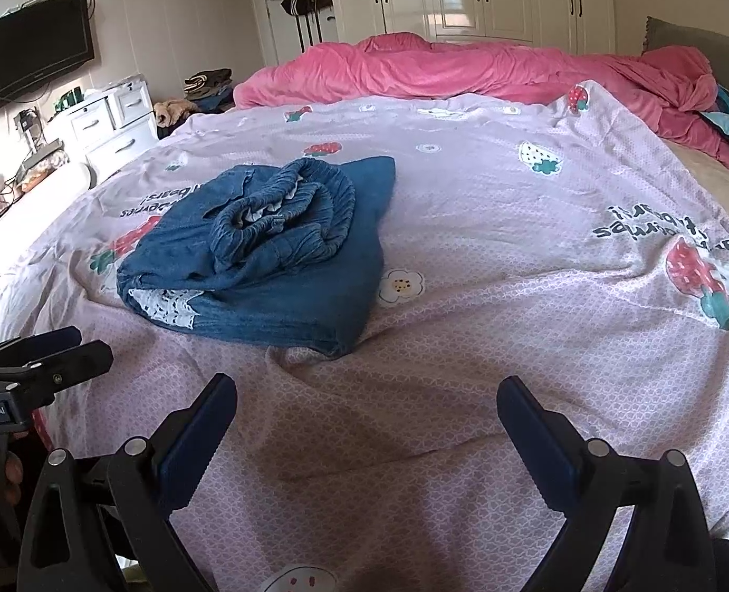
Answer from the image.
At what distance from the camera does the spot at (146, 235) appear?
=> Around 0.206 meters
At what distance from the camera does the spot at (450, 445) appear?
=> Around 0.126 meters
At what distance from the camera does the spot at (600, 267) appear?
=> Around 0.192 meters
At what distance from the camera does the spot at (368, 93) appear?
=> Around 0.715 meters
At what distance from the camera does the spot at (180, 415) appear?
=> Around 0.078 meters
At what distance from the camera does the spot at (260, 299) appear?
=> Around 0.185 meters
